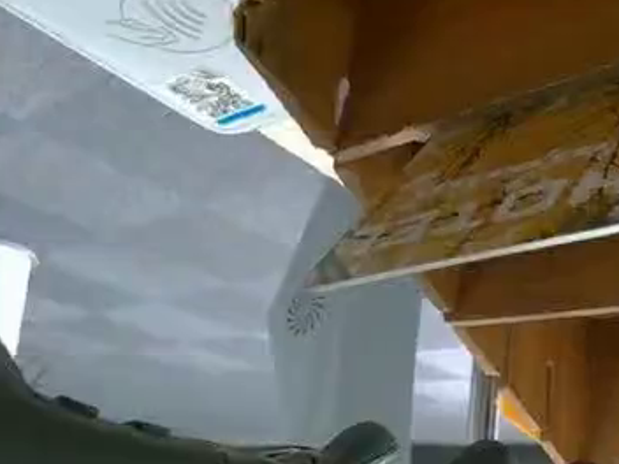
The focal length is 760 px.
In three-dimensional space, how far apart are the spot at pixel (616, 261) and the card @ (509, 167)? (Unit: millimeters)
64 millimeters

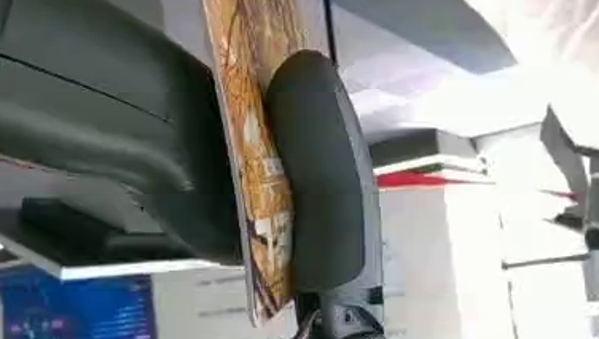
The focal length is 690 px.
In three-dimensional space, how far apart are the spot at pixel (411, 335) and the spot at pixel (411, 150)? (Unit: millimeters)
1449 millimeters

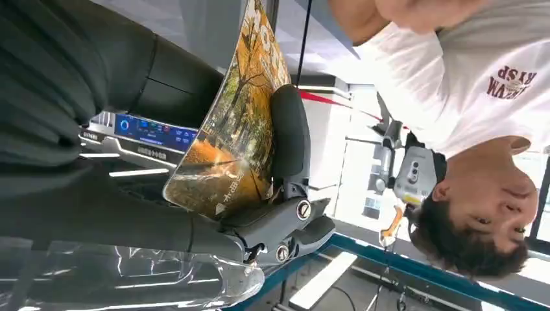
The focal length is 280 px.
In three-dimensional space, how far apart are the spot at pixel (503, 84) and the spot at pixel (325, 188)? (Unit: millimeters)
4969 millimeters

